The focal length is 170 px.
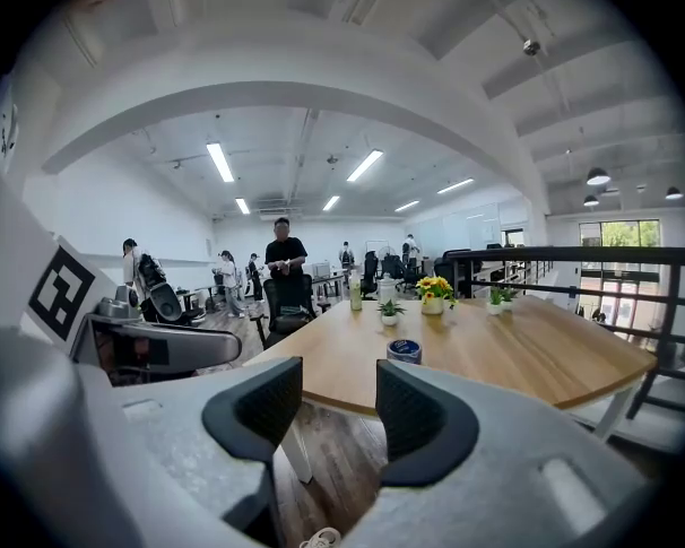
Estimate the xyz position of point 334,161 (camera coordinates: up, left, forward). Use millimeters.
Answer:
(2035, 145, 2769)

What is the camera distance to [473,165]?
365.8 cm

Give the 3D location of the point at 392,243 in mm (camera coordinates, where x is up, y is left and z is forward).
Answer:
(1116, -1830, 6061)

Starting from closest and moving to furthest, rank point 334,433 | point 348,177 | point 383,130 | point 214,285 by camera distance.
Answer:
point 334,433 → point 383,130 → point 348,177 → point 214,285

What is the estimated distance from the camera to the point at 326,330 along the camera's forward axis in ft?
2.218

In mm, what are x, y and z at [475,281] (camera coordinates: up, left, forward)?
(-55, -1018, 1125)

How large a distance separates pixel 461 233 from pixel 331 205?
13.853 feet

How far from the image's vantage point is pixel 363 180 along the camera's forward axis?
4.797 metres

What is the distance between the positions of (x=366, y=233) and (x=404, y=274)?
7.602ft

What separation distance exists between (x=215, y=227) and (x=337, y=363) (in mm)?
6780

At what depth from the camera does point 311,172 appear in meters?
4.134

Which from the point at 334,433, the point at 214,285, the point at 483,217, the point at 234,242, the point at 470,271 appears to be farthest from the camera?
the point at 234,242

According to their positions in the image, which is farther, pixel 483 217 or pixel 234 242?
pixel 234 242

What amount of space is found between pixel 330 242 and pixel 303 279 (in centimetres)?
399.4

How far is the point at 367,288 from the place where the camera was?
10.943ft

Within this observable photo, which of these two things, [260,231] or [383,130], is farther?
[260,231]

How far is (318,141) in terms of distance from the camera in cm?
301.1

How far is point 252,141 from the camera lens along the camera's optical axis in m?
2.488

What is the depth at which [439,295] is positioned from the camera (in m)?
0.699

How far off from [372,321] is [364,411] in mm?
463

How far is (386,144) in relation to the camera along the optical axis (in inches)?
127.20

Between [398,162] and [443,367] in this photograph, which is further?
[398,162]

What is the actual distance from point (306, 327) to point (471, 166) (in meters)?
5.851
